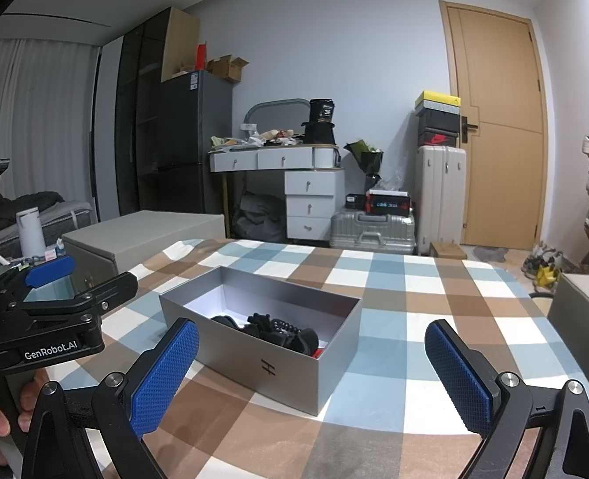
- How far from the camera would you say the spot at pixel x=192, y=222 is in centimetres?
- The spot at pixel x=192, y=222 sits about 66.1 cm away.
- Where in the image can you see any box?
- x=271, y=358
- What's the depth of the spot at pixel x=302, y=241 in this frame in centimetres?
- Depth: 190.8 cm.
